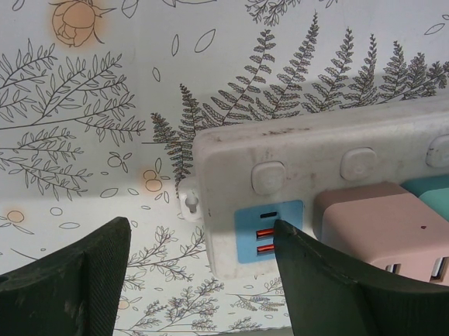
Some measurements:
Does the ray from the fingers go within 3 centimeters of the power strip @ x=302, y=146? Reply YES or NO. NO
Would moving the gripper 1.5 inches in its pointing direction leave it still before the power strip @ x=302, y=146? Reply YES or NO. NO
